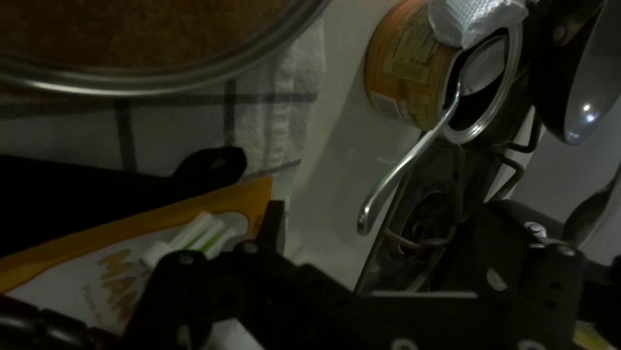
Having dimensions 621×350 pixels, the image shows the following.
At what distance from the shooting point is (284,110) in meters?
0.159

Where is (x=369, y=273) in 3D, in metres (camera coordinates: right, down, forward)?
(0.057, 0.098, 0.360)

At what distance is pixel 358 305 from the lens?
0.083 meters

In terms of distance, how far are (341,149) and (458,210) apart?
17.5 cm

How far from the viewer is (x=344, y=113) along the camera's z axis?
246 millimetres

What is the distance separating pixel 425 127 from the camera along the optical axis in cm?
22.3

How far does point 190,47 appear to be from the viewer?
0.115 meters

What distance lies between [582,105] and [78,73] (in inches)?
17.13

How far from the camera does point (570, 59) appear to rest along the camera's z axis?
275 mm

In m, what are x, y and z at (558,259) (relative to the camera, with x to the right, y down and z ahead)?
(0.076, 0.026, 0.110)

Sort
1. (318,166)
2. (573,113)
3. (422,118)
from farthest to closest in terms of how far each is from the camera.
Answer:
(573,113)
(318,166)
(422,118)

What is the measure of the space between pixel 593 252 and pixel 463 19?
1.450 ft

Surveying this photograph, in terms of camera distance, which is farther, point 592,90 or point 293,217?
point 592,90

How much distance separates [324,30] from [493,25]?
93 mm

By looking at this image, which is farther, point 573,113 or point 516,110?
point 516,110

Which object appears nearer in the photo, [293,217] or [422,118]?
[422,118]

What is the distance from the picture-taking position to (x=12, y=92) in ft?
0.319

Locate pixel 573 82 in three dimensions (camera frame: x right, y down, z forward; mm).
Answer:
(204, -74, 279)

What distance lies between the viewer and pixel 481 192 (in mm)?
405

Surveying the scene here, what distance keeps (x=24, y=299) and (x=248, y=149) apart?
0.092 m

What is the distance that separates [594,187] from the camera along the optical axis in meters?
0.479

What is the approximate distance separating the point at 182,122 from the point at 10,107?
0.163 ft

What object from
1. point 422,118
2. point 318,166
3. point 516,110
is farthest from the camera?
point 516,110
